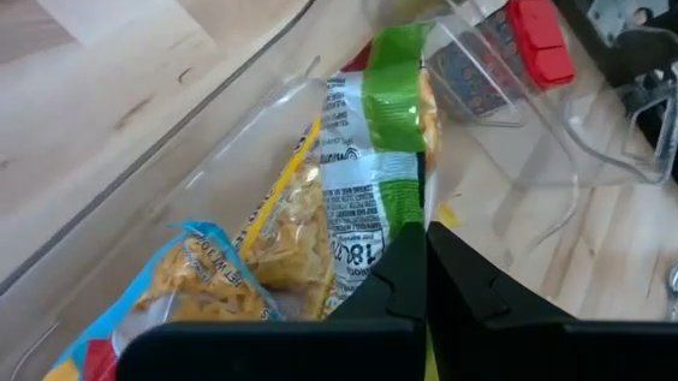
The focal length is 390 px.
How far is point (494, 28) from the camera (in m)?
0.26
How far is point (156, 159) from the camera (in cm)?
20.3
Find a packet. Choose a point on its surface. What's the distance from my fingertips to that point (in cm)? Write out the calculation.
Where the fingertips would meet: at (424, 237), depth ≈ 11.0 cm
Packet: at (380, 131), depth ≈ 10.8 cm
Ahead = object depth - fingertip depth = 10.8 - 11.0 = -0.2 cm
Right of the fingertips ≈ -1.2 cm
Down from the fingertips ≈ -3.0 cm
Distance = sqrt(ahead^2 + right^2 + down^2) = sqrt((-0.2)^2 + (-1.2)^2 + (-3.0)^2) = 3.2 cm
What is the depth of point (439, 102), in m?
0.32
